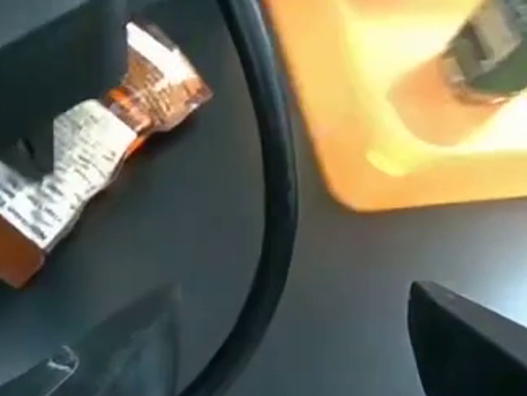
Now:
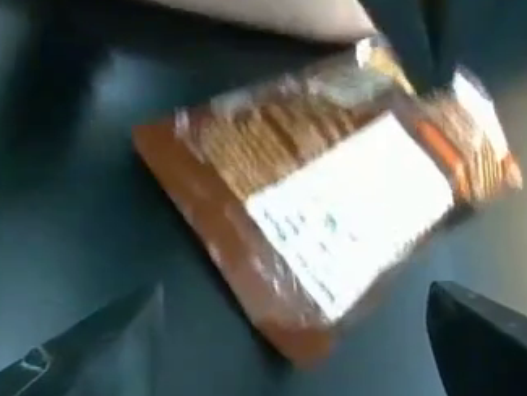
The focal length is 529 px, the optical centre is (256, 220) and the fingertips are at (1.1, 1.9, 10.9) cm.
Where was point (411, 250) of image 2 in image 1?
[109, 180]
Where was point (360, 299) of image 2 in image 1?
[65, 226]
